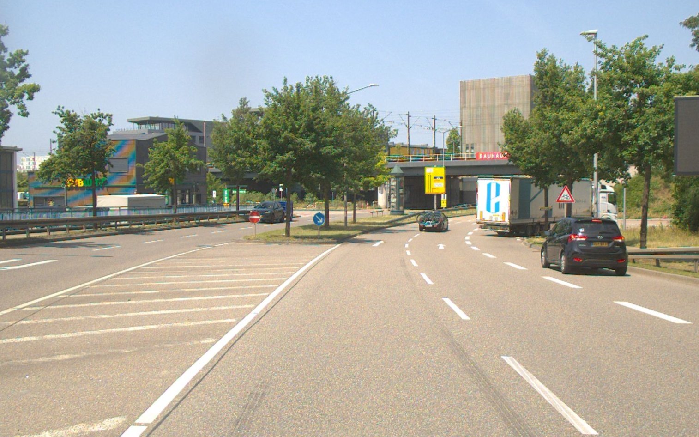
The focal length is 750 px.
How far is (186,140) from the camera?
51.8 metres

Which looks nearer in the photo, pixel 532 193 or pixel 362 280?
pixel 362 280

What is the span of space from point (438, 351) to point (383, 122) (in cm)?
4348

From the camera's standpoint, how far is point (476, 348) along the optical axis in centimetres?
876

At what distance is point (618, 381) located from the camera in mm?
7075

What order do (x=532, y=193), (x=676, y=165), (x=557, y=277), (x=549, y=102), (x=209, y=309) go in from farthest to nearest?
(x=532, y=193)
(x=549, y=102)
(x=676, y=165)
(x=557, y=277)
(x=209, y=309)

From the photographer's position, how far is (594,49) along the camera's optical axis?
25677mm

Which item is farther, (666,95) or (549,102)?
(549,102)

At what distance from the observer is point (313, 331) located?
981cm

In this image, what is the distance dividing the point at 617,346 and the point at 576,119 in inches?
787

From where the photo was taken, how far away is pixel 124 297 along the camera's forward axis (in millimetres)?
13045

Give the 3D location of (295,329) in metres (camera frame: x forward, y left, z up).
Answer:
(9.97, 0.72, -1.41)

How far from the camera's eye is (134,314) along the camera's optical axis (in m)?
11.1

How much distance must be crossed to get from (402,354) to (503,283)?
987 centimetres

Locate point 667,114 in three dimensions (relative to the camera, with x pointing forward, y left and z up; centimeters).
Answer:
(2315, -991, 309)

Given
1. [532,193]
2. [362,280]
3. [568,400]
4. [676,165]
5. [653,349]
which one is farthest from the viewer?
[532,193]

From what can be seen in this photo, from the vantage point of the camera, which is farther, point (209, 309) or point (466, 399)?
point (209, 309)

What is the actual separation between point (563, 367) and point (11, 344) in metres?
6.09

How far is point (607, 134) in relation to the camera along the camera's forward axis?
2764cm

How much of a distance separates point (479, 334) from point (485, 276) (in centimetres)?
1019

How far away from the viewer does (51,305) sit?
12.0 meters

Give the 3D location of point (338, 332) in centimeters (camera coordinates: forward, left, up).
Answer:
(975, 14, -142)

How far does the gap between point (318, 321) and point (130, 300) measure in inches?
151
